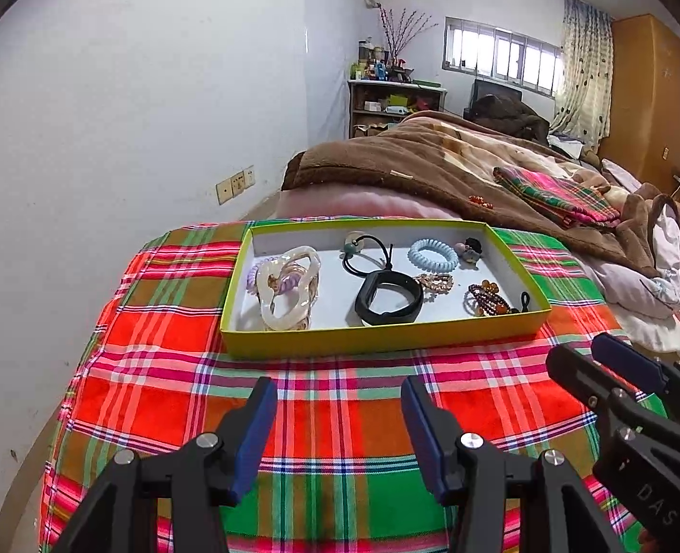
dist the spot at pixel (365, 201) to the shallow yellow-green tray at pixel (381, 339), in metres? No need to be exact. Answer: Approximately 0.33 m.
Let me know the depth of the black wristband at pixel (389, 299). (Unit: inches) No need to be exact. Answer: It's roughly 10 in from the lens.
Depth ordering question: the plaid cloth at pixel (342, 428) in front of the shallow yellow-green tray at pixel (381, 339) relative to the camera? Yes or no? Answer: yes
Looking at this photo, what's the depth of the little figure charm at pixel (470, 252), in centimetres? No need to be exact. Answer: I'd say 30 cm.
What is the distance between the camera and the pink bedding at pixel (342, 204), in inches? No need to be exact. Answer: Looks like 20 in.
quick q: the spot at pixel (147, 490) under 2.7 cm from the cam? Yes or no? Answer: no
